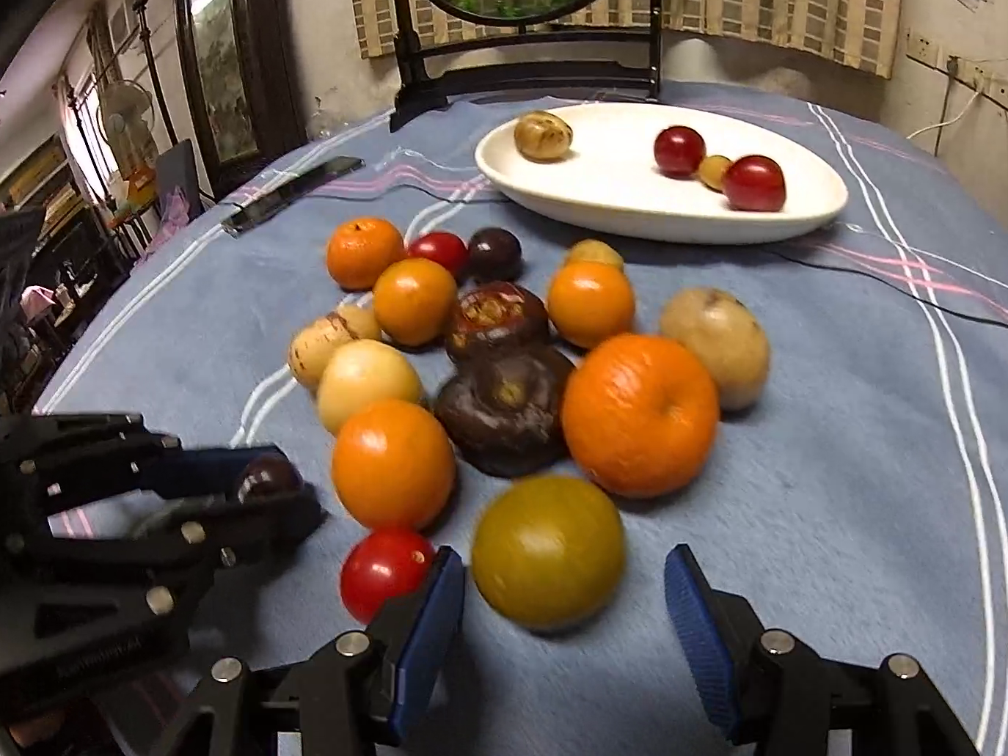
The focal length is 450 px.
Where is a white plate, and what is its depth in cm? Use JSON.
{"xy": [610, 185], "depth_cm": 26.8}
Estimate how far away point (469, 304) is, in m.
0.174
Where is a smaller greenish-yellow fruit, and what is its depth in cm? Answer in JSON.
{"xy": [549, 543], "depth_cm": 9.6}
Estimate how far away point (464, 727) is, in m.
0.099
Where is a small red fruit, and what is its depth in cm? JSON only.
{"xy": [753, 182], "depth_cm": 21.4}
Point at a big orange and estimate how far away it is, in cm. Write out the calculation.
Pixel: (638, 401)
Edges: (627, 496), (652, 336)
Size in the image = sqrt((652 - 627)^2 + (496 - 336)^2) = 162 px
Physical size ≈ 4.5 cm
Depth = focal length * physical size / size in the image = 450 * 4.5 / 162 = 12.5 cm
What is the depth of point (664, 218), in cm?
18.7
